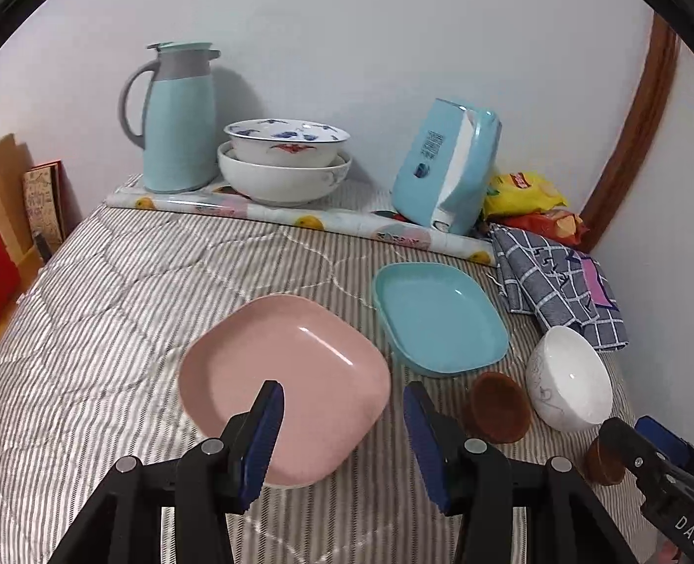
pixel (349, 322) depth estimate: 30 cm
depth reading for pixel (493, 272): 42 cm
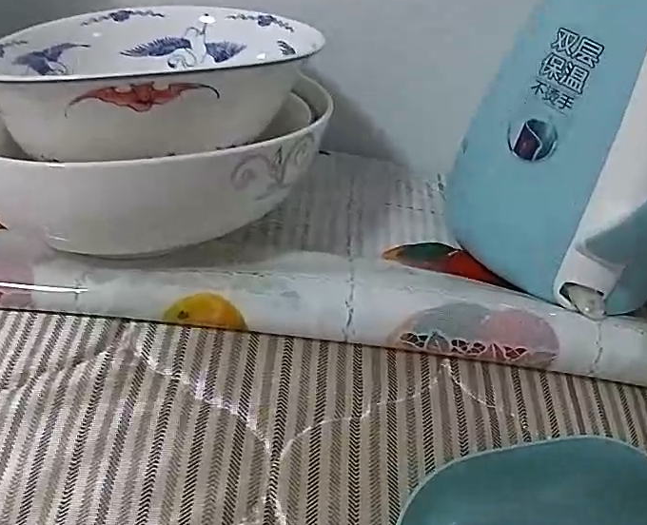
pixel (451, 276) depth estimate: 30 cm
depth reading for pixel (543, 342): 26 cm
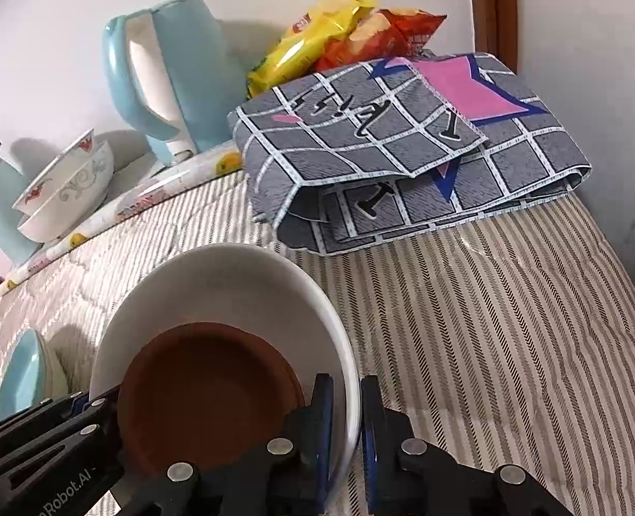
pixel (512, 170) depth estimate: 20 cm
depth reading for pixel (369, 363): 17 cm
